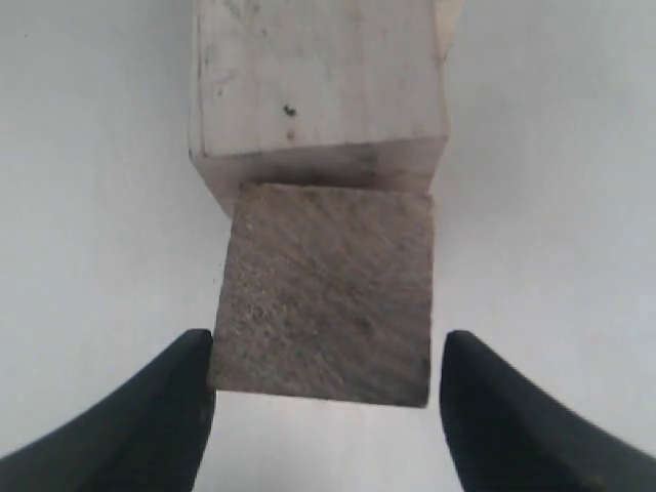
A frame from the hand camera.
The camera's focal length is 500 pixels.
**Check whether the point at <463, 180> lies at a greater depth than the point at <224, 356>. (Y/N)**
Y

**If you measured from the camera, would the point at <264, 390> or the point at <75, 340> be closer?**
The point at <264, 390> is nearer.

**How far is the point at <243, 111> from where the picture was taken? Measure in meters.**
Looks like 0.114 m.

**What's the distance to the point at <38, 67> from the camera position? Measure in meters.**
Around 0.199 m.

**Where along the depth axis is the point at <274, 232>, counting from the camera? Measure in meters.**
0.115 m from the camera.

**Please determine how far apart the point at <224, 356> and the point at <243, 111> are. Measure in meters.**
roughly 0.054 m

